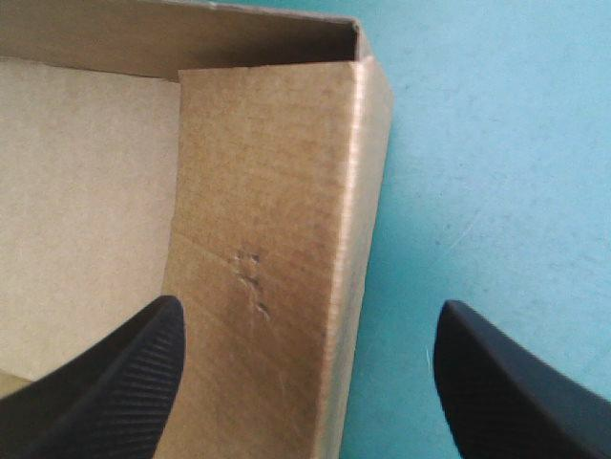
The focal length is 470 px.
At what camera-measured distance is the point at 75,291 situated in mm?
267

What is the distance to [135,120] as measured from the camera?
0.26 m

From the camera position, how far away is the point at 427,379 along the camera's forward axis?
23.5cm

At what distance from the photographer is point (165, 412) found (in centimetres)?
11.0

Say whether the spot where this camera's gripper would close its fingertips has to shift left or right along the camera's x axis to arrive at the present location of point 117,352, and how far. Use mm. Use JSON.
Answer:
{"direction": "left", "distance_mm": 36}

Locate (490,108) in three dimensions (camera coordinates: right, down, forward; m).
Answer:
(0.089, -0.047, 0.229)

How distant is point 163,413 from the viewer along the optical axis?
10.9 cm

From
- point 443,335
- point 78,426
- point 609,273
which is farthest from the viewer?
point 609,273

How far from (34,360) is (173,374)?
0.21m

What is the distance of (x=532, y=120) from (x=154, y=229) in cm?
20.0

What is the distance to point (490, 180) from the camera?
22.9 centimetres

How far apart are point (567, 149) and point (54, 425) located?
22.9 cm

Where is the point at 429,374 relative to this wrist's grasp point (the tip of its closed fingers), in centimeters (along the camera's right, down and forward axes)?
(6.0, 5.0, 11.3)

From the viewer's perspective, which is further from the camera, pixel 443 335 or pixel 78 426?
pixel 443 335

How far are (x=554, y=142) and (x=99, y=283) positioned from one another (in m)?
0.24

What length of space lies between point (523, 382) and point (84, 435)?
0.235 ft

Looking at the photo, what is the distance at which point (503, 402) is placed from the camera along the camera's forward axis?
0.09m

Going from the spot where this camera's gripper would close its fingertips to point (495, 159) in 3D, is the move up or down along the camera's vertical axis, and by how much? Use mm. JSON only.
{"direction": "up", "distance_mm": 55}

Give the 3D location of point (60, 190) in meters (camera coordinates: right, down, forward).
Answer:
(-0.138, -0.009, 0.269)

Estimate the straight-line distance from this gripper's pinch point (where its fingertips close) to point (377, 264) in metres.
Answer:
0.12

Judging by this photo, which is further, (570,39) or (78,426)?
(570,39)

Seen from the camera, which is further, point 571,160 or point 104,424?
point 571,160

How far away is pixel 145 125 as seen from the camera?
0.26 m

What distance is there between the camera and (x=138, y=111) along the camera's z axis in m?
0.26

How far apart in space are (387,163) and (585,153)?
90 mm

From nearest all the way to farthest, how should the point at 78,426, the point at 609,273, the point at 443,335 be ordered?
the point at 78,426, the point at 443,335, the point at 609,273

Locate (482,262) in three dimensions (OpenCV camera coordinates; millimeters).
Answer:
(86, 27, 230)
